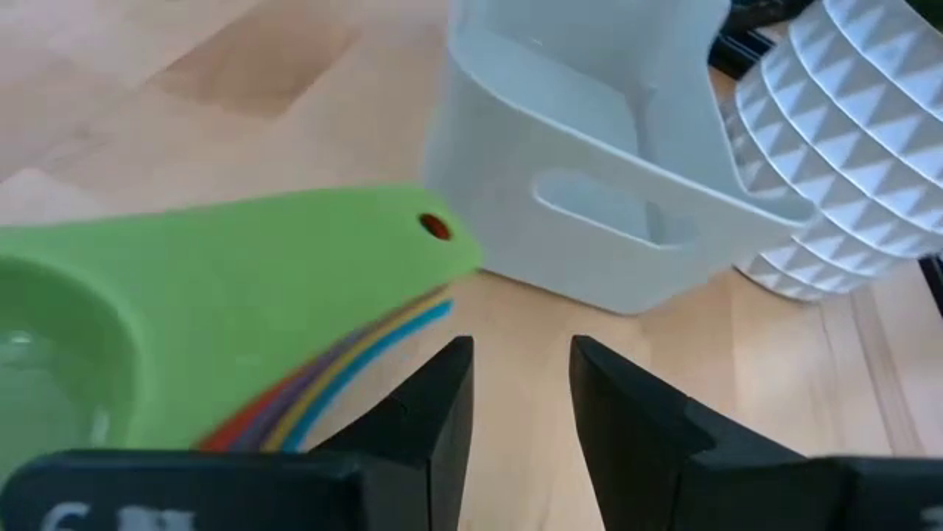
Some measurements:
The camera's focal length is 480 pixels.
1. Which way and how far, on each of its three axes, should the hand travel to reach the ribbed white plant pot @ x=840, y=148? Roughly is fine.
Roughly 0.15 m right, 0.04 m up and 0.12 m forward.
